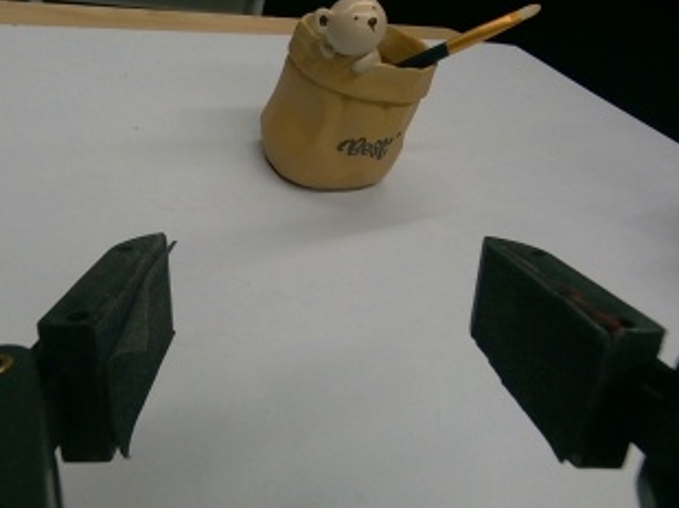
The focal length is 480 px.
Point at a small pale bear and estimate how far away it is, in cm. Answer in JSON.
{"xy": [351, 25], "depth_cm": 20.8}
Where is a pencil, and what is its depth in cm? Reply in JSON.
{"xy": [474, 36], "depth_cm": 23.8}
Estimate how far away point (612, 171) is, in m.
0.406
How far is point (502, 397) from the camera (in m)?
0.200
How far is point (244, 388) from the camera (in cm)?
17.4
